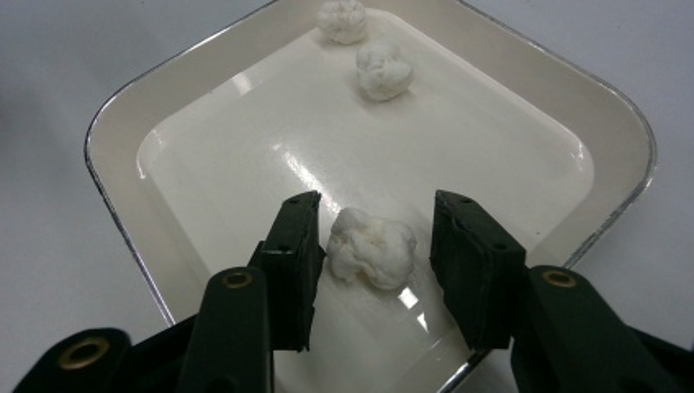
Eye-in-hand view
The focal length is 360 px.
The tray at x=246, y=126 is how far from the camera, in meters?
0.144 meters
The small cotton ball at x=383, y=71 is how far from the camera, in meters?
0.128 meters
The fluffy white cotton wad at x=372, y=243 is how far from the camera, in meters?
0.100 meters
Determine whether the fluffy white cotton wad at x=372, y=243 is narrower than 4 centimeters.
yes
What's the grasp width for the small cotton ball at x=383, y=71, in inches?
0.7 inches
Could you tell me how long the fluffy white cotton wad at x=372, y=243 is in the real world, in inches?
1.0 inches
